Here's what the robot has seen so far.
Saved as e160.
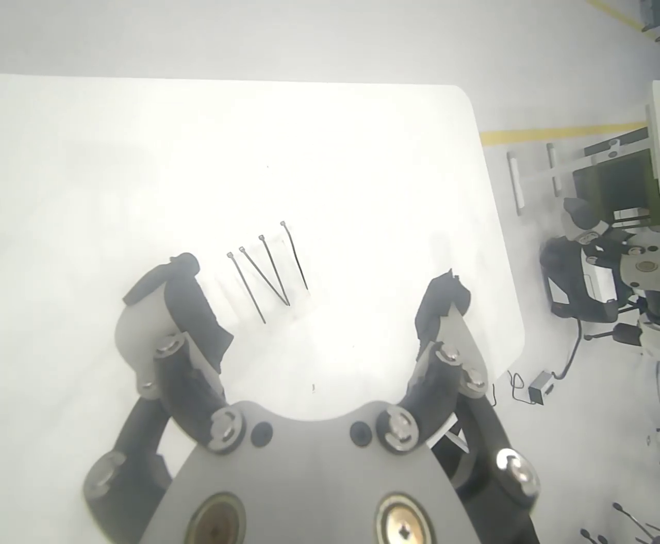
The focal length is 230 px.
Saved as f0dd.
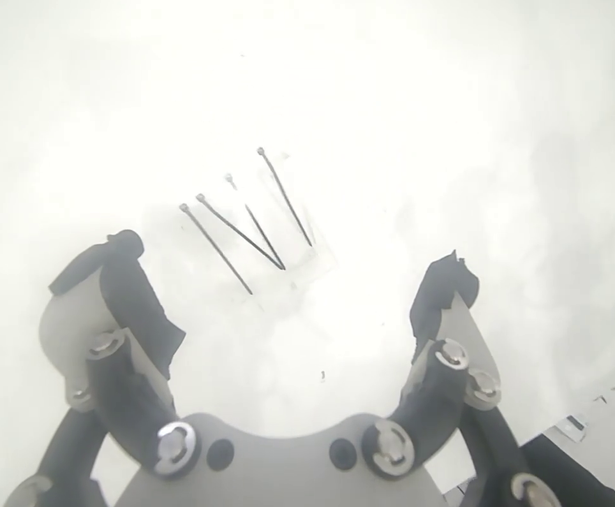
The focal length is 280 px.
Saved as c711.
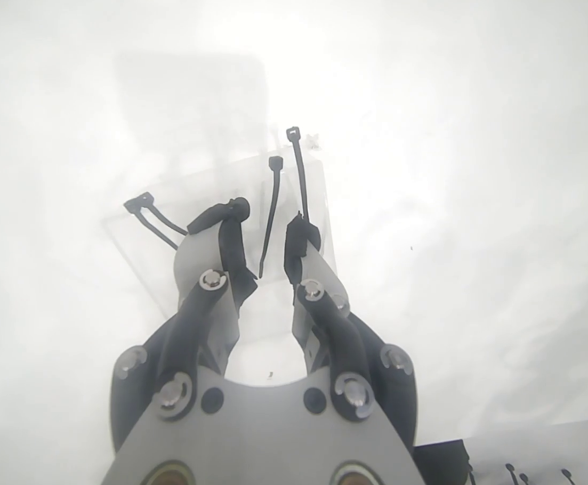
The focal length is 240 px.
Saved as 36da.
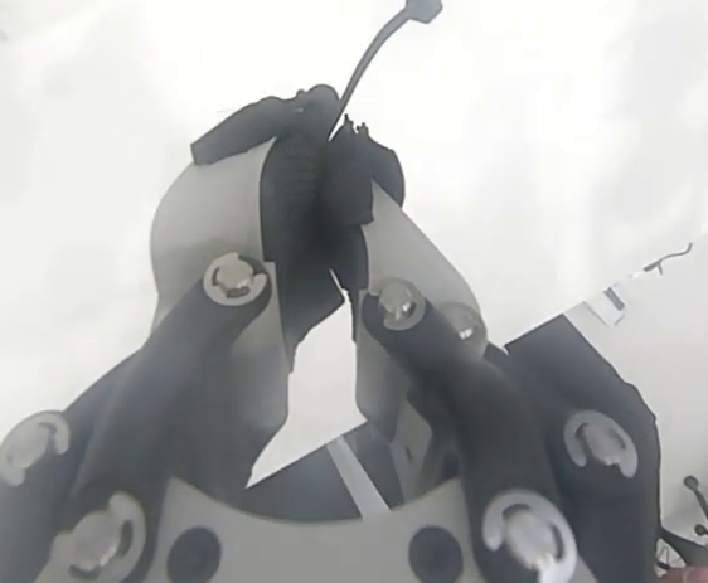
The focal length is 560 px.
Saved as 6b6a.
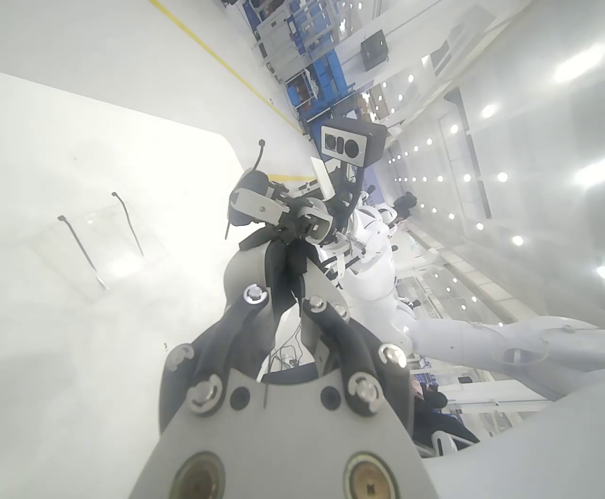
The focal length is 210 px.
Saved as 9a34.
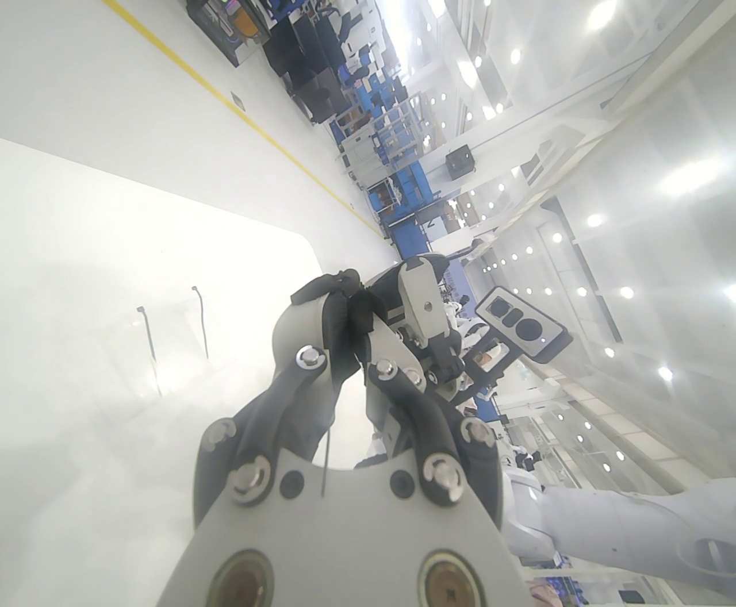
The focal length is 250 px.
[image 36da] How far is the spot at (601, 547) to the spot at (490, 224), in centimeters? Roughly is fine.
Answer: 29 centimeters
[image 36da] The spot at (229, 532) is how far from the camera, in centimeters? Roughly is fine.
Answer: 7 centimeters
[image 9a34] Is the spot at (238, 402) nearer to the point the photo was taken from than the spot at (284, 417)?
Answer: nope
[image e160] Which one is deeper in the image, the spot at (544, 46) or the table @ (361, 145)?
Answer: the spot at (544, 46)
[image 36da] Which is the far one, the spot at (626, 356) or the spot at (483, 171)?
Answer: the spot at (626, 356)
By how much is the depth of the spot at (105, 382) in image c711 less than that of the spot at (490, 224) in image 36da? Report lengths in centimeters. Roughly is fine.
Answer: 15 centimeters
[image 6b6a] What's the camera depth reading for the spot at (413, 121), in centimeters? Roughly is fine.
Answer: 613 centimeters
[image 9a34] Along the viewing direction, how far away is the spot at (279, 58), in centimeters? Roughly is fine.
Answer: 338 centimeters
